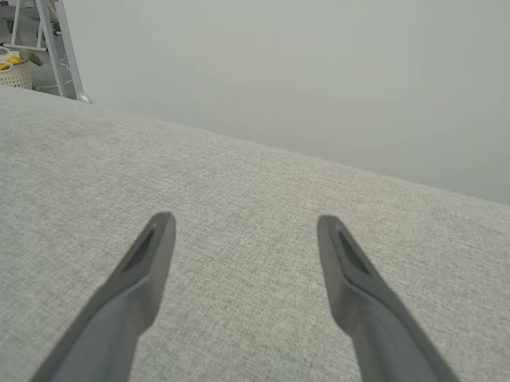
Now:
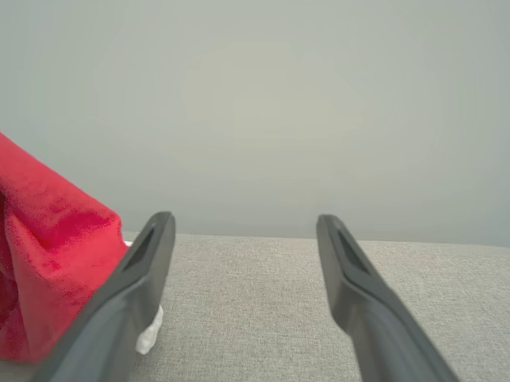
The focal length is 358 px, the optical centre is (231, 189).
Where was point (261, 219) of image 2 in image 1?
[455, 175]
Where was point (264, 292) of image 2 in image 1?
out of view
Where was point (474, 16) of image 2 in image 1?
out of view
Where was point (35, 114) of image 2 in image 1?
out of view
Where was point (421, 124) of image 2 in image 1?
out of view
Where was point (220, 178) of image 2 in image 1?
[412, 105]
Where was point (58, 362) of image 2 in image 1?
on the gripper
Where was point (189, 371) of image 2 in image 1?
out of view
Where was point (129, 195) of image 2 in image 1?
[280, 110]
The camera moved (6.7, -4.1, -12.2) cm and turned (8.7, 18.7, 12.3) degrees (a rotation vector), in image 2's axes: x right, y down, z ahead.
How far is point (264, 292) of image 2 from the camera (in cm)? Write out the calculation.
In image 1: out of view, so can't triangulate
Depth by eye ≈ 32.2 cm
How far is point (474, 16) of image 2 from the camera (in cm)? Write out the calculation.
In image 1: out of view, so can't triangulate
Depth by eye ≈ 43.7 cm
